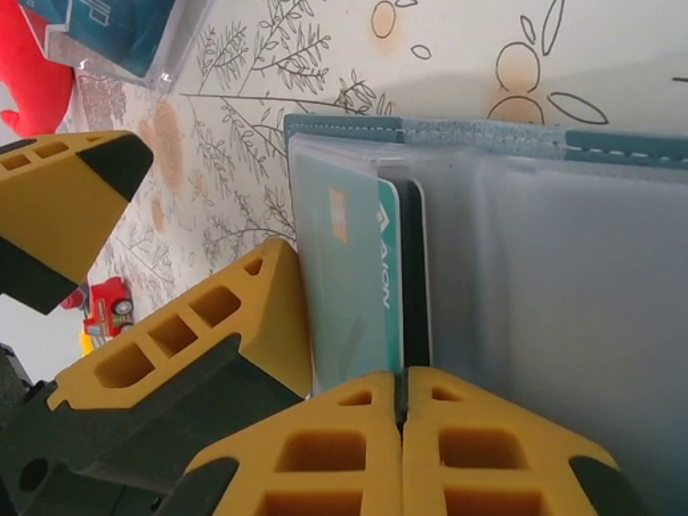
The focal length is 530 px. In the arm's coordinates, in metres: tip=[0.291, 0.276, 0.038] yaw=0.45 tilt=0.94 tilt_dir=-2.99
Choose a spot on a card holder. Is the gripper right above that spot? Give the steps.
Card holder: at (638, 327)
Going straight down, the gripper lands at: (460, 371)
Error right in the image ≈ 0.031 m
Error up in the image ≈ 0.019 m
Image right, in the arm's axes = (cos(yaw), sin(yaw)) = (cos(0.45), sin(0.45)) = (0.900, 0.435)
Image up, in the arm's axes = (-sin(yaw), cos(yaw)) = (-0.435, 0.900)
Move = error right · image right + error up · image up = 0.031 · (0.900, 0.435) + 0.019 · (-0.435, 0.900) = (0.020, 0.031) m
Goal = tip + move = (0.291, 0.276) + (0.020, 0.031) = (0.311, 0.307) m
Length of the move = √(0.020² + 0.031²) = 0.037 m
Lined up (within 0.02 m)? 0.037 ≥ 0.02, so no
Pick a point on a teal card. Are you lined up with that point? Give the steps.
Teal card: at (351, 274)
Going straight down, the gripper lands at: (460, 371)
Error right in the image ≈ -0.023 m
Error up in the image ≈ 0.014 m
Image right, in the arm's axes = (cos(yaw), sin(yaw)) = (cos(0.45), sin(0.45)) = (0.900, 0.435)
Image up, in the arm's axes = (-sin(yaw), cos(yaw)) = (-0.435, 0.900)
Move = error right · image right + error up · image up = -0.023 · (0.900, 0.435) + 0.014 · (-0.435, 0.900) = (-0.027, 0.003) m
Goal = tip + move = (0.291, 0.276) + (-0.027, 0.003) = (0.264, 0.279) m
Length of the move = √((-0.027)² + 0.003²) = 0.027 m
Lined up (within 0.02 m)? 0.027 ≥ 0.02, so no
